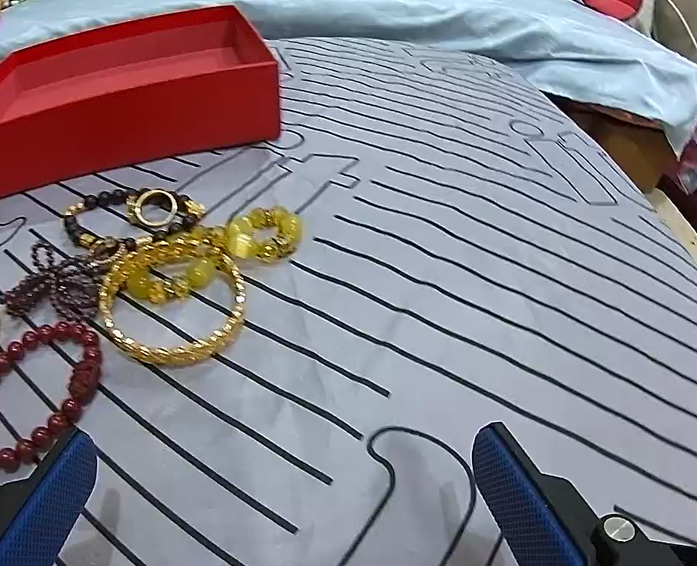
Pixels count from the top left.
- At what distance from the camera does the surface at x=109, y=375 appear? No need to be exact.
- Looks like 6 inches.
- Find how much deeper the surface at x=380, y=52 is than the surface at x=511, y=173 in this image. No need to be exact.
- The surface at x=380, y=52 sits 7 inches further back.
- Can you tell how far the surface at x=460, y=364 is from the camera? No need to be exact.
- Approximately 7 inches.
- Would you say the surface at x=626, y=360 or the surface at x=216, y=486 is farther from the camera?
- My answer is the surface at x=626, y=360.
